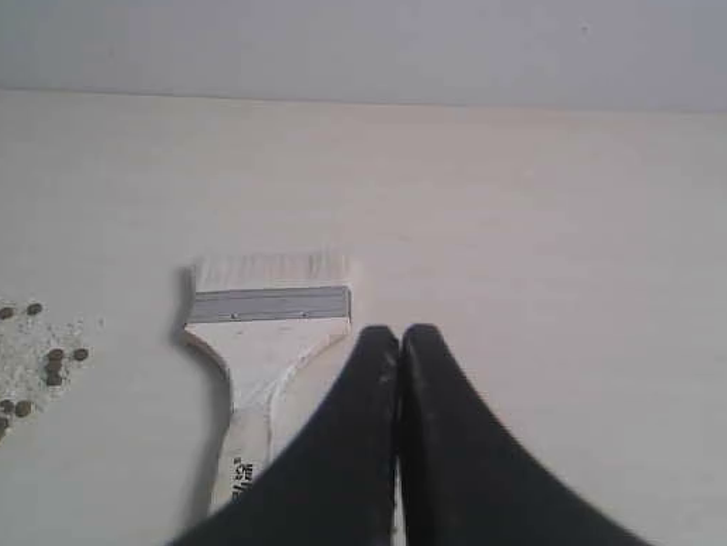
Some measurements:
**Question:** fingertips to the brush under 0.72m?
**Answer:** yes

